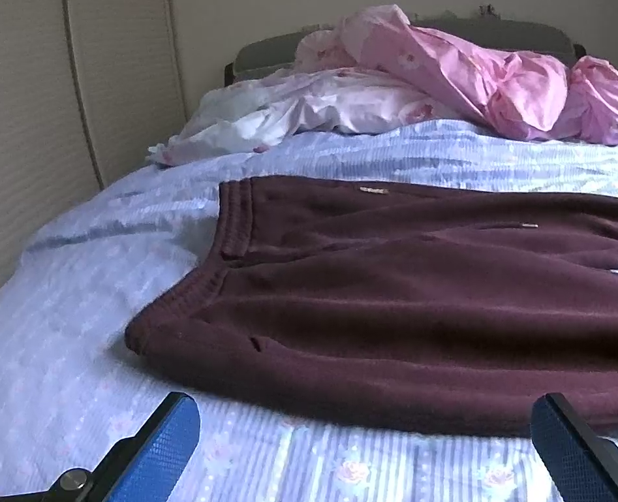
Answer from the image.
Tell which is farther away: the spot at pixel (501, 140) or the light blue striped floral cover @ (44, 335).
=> spot at pixel (501, 140)
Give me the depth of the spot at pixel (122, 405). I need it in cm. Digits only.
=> 33.2
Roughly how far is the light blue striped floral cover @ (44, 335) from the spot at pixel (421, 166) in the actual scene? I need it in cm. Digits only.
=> 66.2
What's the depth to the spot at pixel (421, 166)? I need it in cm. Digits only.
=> 67.8
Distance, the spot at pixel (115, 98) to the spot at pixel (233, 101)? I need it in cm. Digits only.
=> 101.9
